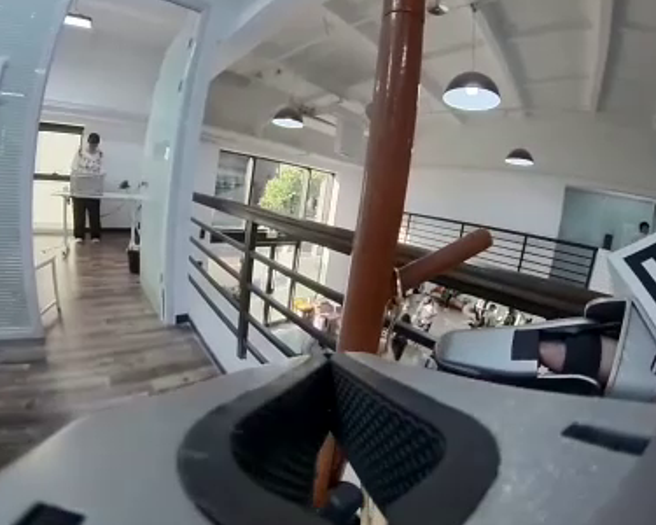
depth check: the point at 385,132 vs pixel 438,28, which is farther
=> Pixel 438,28.
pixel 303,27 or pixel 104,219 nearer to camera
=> Pixel 303,27.
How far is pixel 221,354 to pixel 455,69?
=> 16.7 ft.
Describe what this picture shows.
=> A gripper is around a reddish-brown pole on an upper floor beside a dark railing, with a person standing at a table in a room on the left.
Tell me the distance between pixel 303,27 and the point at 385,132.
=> 13.0 ft.
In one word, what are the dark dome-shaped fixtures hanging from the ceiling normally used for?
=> Lighting
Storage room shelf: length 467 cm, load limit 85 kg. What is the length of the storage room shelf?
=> The storage room shelf is 467 cm long.
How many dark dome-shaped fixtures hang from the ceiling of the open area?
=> Three of them
